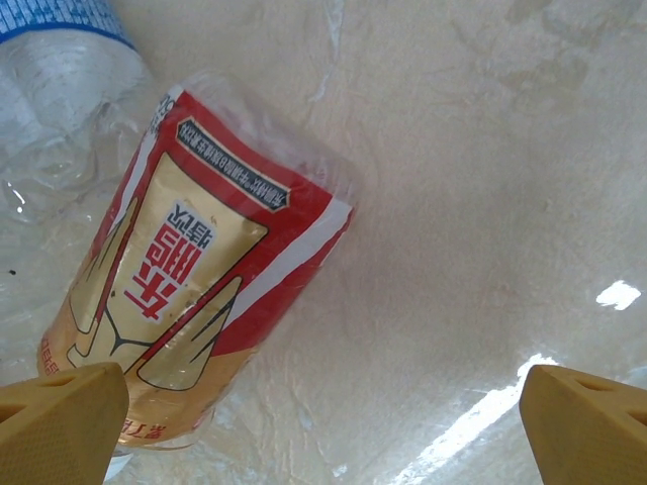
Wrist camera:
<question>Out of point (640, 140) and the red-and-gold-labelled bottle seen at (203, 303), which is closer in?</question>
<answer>the red-and-gold-labelled bottle seen at (203, 303)</answer>
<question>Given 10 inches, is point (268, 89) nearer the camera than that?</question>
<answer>yes</answer>
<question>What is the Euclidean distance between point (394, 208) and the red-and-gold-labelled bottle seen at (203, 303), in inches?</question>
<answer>~3.0 inches</answer>
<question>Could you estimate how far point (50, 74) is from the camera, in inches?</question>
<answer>~4.7 inches</answer>
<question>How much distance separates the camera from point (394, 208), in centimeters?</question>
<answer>~14.3 centimeters</answer>
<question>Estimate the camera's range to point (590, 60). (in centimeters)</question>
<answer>~12.8 centimeters</answer>
